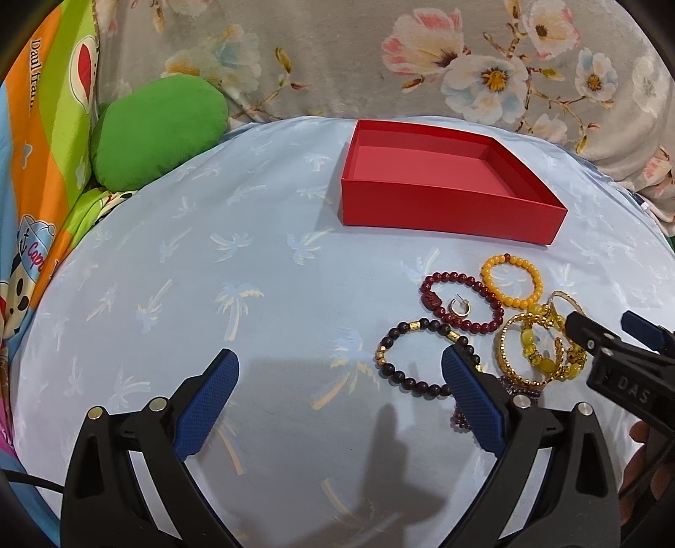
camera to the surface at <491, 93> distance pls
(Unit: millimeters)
around 415 millimeters
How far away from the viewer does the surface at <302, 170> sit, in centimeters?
around 33.5 centimeters
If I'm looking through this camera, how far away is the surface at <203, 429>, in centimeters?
around 7.1 centimeters
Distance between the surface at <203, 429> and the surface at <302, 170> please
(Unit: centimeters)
around 32.9 centimeters
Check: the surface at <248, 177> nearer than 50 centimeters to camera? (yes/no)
yes
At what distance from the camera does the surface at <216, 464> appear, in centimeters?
around 11.1 centimeters
